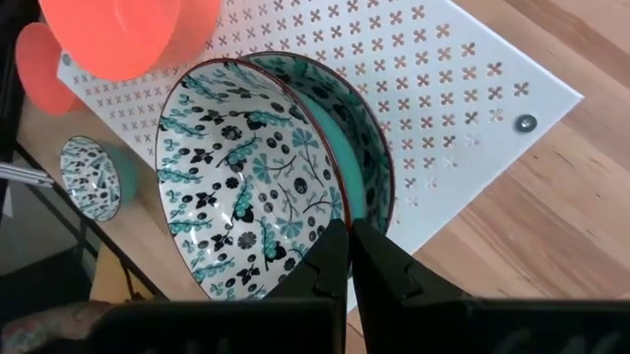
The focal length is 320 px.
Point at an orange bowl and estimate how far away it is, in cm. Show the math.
Location: (125, 38)
Endpoints: (58, 40), (206, 40)
Span in the image = 206 - 58 = 148 px
Actual span ≈ 10.0 cm
Depth = focal length · actual span / span in the image = 320 · 10.0 / 148 = 21.6 cm
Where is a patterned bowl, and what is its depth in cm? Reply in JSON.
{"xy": [252, 191], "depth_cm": 18.4}
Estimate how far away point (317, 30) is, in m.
0.185
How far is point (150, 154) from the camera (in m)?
0.265
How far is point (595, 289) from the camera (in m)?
0.283
